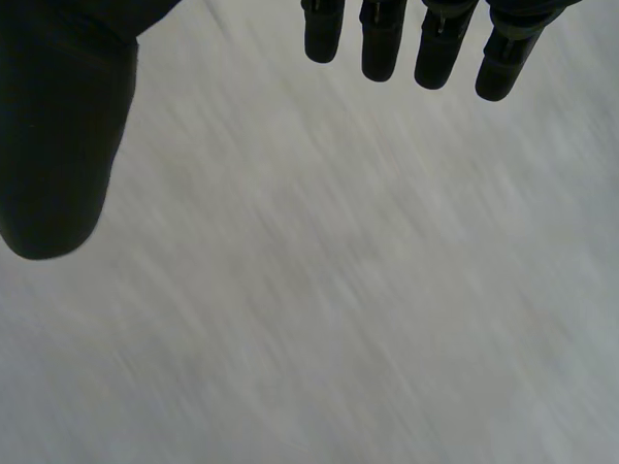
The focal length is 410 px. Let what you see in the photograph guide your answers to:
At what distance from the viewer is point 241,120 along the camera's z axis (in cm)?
54.8

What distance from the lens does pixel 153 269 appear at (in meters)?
0.533

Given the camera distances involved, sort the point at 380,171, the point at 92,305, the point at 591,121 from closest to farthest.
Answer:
1. the point at 92,305
2. the point at 380,171
3. the point at 591,121

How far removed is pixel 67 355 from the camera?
0.513 meters

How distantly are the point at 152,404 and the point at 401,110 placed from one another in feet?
1.821

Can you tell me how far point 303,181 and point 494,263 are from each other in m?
0.370

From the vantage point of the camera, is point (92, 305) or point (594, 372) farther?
point (594, 372)

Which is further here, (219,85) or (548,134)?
(548,134)

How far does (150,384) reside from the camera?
0.548 meters

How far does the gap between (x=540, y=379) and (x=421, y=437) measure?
0.262m

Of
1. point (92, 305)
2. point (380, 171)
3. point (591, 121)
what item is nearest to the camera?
point (92, 305)

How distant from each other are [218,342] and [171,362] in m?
0.066

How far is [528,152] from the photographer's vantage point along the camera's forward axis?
703 millimetres

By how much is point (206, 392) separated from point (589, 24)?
35.12 inches

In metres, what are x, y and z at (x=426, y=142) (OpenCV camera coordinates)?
(0.184, -0.141, 0.639)

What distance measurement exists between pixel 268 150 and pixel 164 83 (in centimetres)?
15.9

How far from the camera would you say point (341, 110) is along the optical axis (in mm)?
590

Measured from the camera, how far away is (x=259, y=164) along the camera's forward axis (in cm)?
56.2

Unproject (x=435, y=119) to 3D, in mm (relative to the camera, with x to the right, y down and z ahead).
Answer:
(200, -179, 640)

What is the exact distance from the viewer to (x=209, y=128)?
21.13 inches

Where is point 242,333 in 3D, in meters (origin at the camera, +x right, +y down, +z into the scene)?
(-0.095, 0.144, 0.580)

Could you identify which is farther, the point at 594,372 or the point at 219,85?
the point at 594,372

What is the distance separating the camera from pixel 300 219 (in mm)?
588
